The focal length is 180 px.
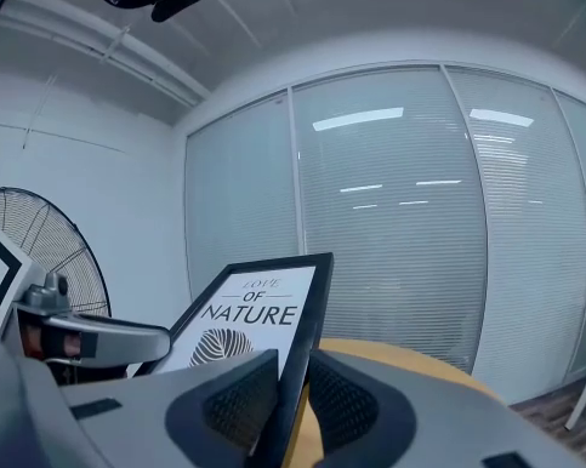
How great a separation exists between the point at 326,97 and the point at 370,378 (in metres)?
1.500

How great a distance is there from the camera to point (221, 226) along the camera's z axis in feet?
4.525

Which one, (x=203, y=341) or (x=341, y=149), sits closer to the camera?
(x=203, y=341)

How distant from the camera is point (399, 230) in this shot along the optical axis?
3.097 ft

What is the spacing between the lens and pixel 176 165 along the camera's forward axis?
161.8cm

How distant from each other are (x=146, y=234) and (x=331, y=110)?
174.8 cm

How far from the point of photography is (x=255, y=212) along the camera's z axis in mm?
1275

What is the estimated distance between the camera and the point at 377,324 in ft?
3.100

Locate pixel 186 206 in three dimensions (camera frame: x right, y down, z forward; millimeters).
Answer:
(-970, -268, 1543)

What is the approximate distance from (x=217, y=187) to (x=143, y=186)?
742mm

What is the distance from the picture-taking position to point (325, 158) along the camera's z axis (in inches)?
44.20

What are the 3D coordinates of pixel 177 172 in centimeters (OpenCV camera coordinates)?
(-111.6, -62.4, 160.3)

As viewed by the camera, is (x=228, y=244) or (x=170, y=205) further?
(x=170, y=205)

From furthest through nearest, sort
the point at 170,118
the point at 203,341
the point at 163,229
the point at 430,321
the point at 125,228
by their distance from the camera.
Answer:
1. the point at 170,118
2. the point at 163,229
3. the point at 125,228
4. the point at 430,321
5. the point at 203,341

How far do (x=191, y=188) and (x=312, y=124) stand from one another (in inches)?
45.45

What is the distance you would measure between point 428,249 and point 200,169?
5.912 feet

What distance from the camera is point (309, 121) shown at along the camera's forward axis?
117.4 centimetres

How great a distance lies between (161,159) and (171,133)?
363mm

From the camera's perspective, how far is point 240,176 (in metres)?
1.340

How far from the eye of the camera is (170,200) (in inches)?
63.35

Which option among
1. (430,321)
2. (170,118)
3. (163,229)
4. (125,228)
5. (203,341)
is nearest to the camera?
(203,341)

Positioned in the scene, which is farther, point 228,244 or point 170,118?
point 170,118

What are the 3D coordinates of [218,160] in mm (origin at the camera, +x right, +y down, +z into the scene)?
(-607, -620, 1434)
